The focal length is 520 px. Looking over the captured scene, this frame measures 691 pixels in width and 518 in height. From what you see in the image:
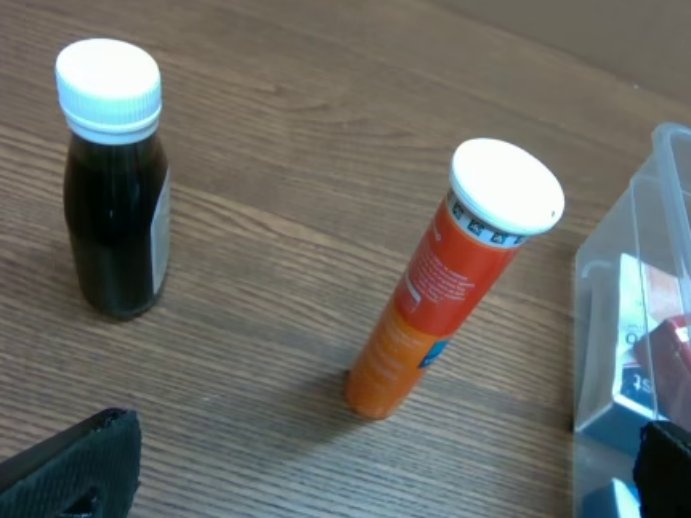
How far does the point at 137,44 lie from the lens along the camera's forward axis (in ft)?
1.191

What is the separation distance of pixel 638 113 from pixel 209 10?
41.9cm

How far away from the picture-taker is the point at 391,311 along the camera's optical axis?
0.183 meters

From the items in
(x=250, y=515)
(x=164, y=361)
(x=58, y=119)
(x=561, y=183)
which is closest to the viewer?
(x=250, y=515)

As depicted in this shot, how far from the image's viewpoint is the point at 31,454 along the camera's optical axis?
77mm

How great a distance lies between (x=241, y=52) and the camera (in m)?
0.389

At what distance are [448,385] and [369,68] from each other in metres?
0.277

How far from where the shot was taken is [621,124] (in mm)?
481

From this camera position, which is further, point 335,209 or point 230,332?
point 335,209

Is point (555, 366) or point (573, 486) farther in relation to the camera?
point (555, 366)

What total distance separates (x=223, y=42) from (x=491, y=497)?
13.70 inches

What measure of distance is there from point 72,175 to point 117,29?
23.4 cm

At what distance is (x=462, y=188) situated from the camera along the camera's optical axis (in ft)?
0.444

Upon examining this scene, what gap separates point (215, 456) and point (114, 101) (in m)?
0.135

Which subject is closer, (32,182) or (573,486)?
(573,486)

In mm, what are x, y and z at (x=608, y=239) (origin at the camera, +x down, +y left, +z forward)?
(-11, -155, 295)

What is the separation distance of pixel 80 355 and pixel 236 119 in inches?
7.02

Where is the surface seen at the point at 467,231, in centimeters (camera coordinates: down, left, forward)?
(-0.7, -3.3, 13.9)

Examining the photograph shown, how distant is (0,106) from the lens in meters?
0.296

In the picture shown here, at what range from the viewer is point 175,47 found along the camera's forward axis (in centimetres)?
37.2

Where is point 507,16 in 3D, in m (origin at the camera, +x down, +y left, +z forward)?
(-0.258, -0.173, 0.539)

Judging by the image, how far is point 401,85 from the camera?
417 millimetres

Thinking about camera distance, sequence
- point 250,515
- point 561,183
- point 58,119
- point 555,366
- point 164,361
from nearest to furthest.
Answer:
point 250,515 → point 164,361 → point 555,366 → point 58,119 → point 561,183
